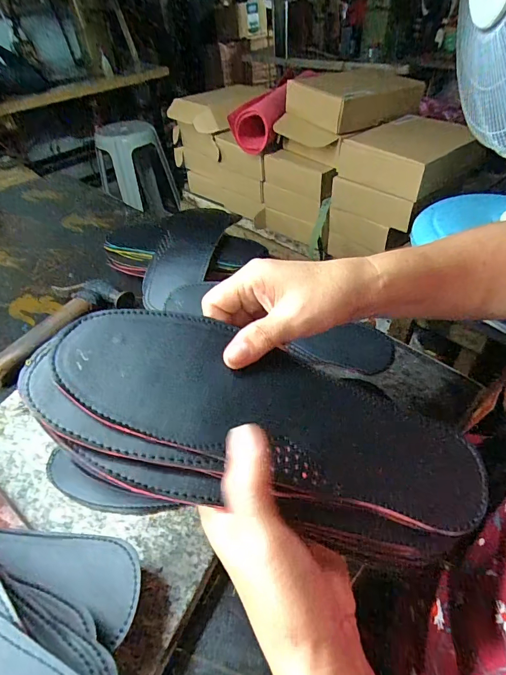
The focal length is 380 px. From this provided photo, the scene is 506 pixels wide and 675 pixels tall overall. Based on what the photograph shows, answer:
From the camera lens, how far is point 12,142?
1.791 m

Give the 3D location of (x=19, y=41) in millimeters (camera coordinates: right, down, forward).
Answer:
(-1154, -1460, 1874)

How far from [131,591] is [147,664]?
0.140 ft

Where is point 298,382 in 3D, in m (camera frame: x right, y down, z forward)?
(0.030, 0.030, 0.249)

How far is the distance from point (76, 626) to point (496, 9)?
0.847 metres

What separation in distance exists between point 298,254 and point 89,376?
96.1cm

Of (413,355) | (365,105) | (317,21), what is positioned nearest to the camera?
(413,355)

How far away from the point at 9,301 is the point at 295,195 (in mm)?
736

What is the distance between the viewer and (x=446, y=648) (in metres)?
0.295

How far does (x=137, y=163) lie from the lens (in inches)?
73.99

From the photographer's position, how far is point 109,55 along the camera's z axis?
2.006 meters

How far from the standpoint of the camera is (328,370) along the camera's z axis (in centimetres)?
40.3

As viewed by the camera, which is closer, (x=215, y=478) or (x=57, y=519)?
(x=215, y=478)

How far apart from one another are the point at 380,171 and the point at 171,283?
539 mm

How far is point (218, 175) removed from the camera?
3.970 feet

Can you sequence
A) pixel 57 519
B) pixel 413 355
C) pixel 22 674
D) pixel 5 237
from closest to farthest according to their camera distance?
1. pixel 22 674
2. pixel 57 519
3. pixel 413 355
4. pixel 5 237

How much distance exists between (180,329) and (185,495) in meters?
0.107

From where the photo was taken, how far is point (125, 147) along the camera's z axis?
5.927ft

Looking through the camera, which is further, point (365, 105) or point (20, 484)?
point (365, 105)

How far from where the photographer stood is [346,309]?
0.259 meters

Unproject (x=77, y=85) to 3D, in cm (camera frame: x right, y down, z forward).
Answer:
(-92.1, -132.6, 199.3)

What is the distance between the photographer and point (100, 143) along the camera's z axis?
1829 mm

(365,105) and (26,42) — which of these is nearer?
(365,105)
